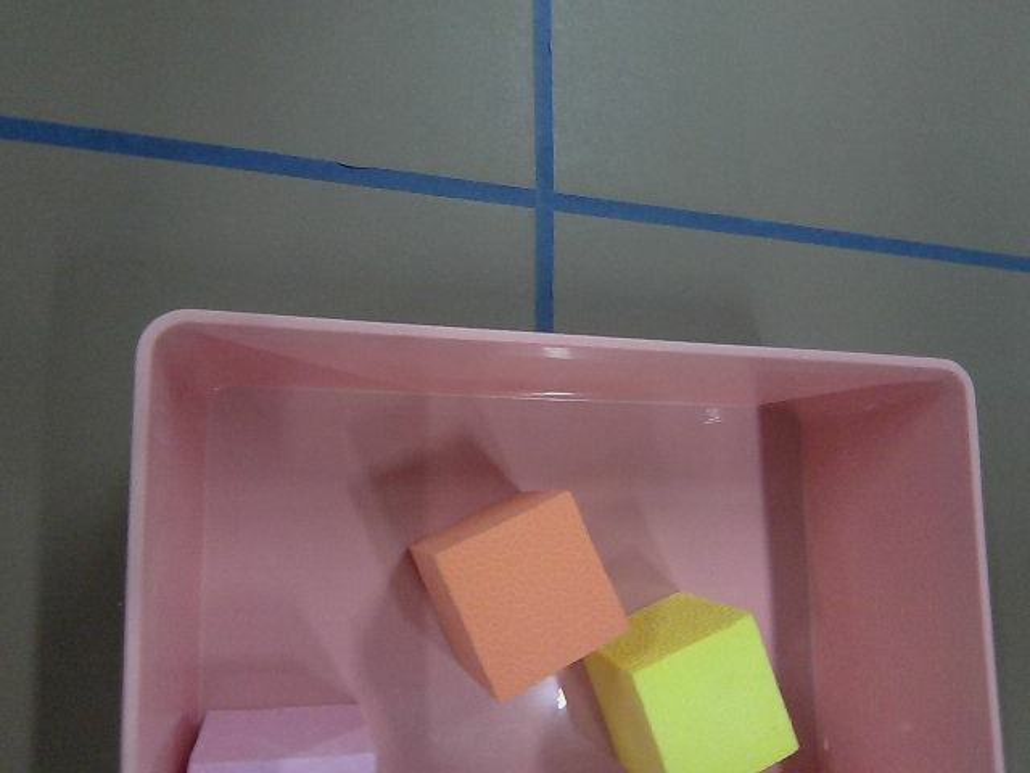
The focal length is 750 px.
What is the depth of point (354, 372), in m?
0.307
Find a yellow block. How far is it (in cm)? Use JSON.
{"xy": [684, 685], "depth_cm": 30.8}
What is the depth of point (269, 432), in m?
0.330
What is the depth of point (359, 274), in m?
0.352
